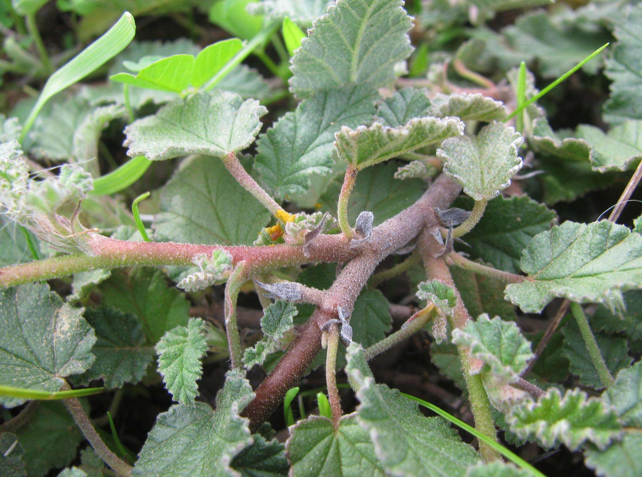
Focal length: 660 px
Q1. Do you know how wide the hairy reddish stem at pixel column 349, row 294 is?
A1. 0.4cm

Q2. How far is the hairy reddish stem at pixel column 349, row 294 away from the blade of green grass at pixel column 85, row 64?
A2. 6.4cm

